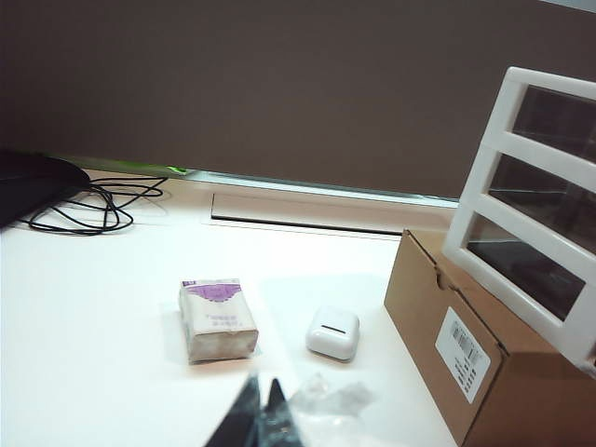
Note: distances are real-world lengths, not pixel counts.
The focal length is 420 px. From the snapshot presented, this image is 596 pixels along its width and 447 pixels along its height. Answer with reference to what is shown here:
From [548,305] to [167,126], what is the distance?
52.7 centimetres

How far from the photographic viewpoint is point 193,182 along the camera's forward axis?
2.207 feet

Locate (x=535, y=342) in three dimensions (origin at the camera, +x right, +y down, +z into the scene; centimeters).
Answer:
(14.8, 7.6, 27.4)

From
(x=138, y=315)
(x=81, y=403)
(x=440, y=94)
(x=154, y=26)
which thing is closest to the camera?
(x=81, y=403)

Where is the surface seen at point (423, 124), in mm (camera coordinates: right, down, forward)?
(185, -158, 667)

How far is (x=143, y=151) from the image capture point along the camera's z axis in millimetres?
627

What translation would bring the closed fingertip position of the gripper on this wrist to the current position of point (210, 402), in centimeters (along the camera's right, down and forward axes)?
(-5.9, 8.9, 20.8)

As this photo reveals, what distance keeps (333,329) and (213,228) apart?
0.805 feet

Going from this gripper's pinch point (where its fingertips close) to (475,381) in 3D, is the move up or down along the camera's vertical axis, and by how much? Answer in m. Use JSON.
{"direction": "down", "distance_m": 0.068}

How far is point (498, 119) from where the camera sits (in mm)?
327

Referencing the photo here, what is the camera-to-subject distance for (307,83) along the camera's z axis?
2.005 ft

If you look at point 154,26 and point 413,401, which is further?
point 154,26

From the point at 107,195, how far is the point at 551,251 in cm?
52.6

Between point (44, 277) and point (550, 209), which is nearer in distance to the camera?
point (550, 209)

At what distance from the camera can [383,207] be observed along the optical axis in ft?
2.318

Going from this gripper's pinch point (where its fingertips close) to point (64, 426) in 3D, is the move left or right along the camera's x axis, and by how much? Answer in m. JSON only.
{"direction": "left", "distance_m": 0.144}

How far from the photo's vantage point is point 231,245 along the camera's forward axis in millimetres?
511

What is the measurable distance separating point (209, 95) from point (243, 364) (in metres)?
0.403

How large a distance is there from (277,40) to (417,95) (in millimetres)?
225

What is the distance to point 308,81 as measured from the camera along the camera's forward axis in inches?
24.00

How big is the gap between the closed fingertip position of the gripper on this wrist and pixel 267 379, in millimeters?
251

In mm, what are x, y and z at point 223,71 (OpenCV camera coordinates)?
(-115, -212, 587)

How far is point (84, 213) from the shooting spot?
0.523 meters

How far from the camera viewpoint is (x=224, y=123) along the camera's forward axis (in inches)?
24.51

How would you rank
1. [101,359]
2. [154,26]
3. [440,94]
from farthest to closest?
[440,94]
[154,26]
[101,359]

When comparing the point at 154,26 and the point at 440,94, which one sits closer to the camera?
the point at 154,26

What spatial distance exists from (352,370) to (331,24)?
1.481ft
